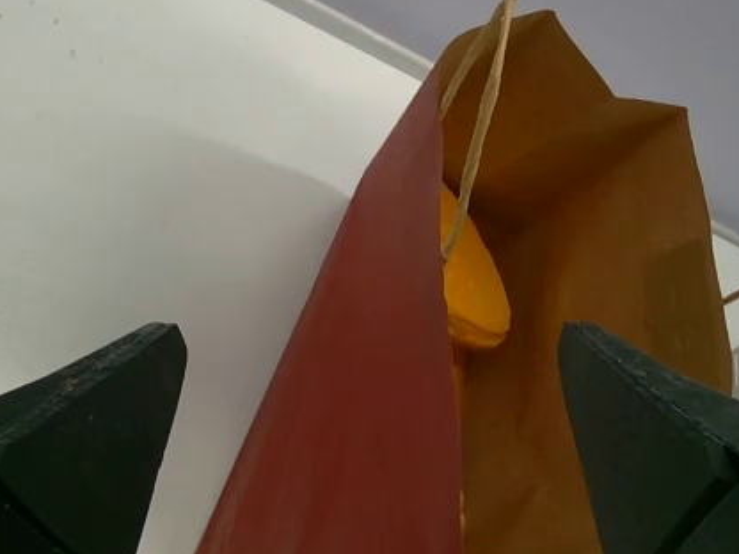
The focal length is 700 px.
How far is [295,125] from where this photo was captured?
587 mm

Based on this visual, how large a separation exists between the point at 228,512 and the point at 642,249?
0.290 m

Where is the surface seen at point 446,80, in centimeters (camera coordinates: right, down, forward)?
(3.7, -9.4, 33.0)

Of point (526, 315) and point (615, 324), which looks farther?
point (526, 315)

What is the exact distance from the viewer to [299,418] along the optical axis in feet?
1.230

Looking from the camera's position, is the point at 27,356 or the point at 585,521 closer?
the point at 585,521

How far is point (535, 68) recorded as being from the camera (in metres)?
0.394

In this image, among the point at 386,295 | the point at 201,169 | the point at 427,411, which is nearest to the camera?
the point at 427,411

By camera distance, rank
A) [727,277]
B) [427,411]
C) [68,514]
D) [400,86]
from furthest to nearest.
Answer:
[727,277] > [400,86] > [427,411] > [68,514]

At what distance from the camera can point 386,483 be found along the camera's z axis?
0.274 meters

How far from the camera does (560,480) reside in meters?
0.401

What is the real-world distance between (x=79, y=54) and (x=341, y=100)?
0.220 meters

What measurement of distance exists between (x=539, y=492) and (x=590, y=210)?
0.589ft

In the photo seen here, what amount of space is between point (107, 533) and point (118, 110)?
453 millimetres

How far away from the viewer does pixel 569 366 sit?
14.0cm

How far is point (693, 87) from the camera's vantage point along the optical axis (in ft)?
2.199

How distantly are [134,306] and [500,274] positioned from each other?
26.0cm

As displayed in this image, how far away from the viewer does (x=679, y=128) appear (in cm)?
38.7

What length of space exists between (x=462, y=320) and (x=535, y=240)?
100mm

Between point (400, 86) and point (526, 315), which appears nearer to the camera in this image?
point (526, 315)

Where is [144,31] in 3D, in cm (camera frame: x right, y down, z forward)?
(-17.7, -19.4, 54.8)

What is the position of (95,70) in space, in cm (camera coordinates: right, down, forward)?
(-20.2, -15.3, 51.3)

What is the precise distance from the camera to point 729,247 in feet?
2.812
